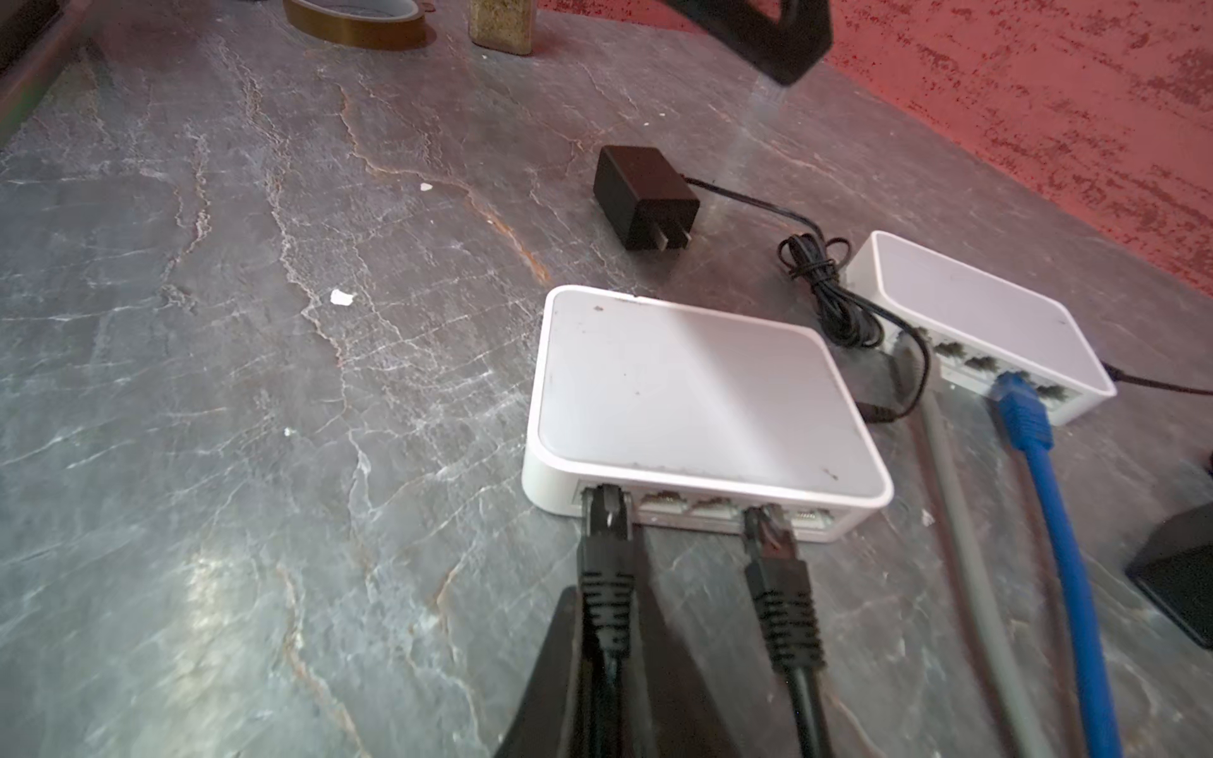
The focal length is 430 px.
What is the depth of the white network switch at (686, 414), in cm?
12.8
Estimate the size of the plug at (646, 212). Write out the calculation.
Actual span ≈ 5.3 cm
Opposite edges: (646, 147), (646, 249)
Span in the image = 249 - 147 = 102 px
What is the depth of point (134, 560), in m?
0.10
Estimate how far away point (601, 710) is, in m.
0.08
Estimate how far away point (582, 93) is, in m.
0.33
